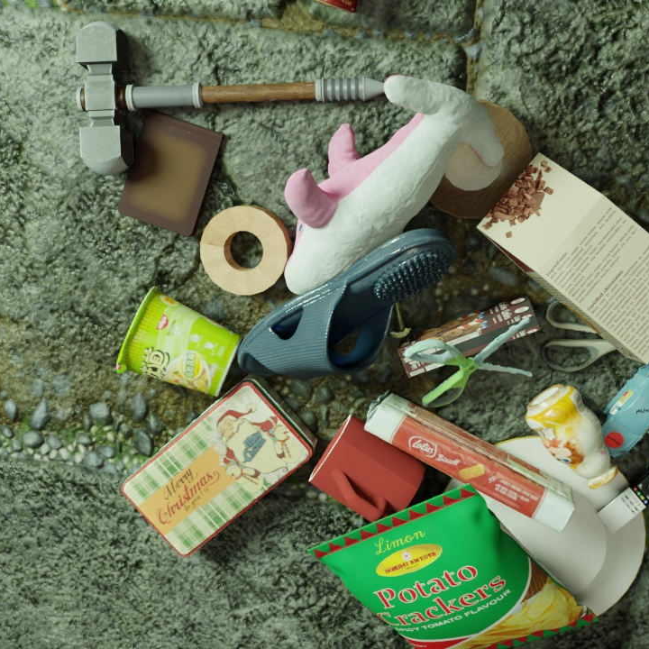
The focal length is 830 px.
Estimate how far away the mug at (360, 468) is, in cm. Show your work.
Opposite edges: (327, 446), (409, 504)
Actual size ≈ 10.5 cm
Apparent size = √((409 − 327)² + (504 − 446)²) = 100 px
Distance from the camera = focal length × actual size / apparent size = 830 × 10.5 / 100 = 87.2 cm
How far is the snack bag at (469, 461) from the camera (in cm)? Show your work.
Opposite edges: (369, 406), (571, 513)
Actual size ≈ 23.6 cm
Apparent size = √((571 − 369)² + (513 − 406)²) = 229 px
Distance from the camera = focal length × actual size / apparent size = 830 × 23.6 / 229 = 85.5 cm
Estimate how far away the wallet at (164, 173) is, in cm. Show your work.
Opposite edges: (183, 120), (150, 224)
Actual size ≈ 11.6 cm
Apparent size = √((183 − 150)² + (224 − 120)²) = 109 px
Distance from the camera = focal length × actual size / apparent size = 830 × 11.6 / 109 = 88.3 cm
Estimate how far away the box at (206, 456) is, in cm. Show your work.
Opposite edges: (151, 525), (285, 408)
Actual size ≈ 19.8 cm
Apparent size = √((285 − 151)² + (525 − 408)²) = 178 px
Distance from the camera = focal length × actual size / apparent size = 830 × 19.8 / 178 = 92.3 cm
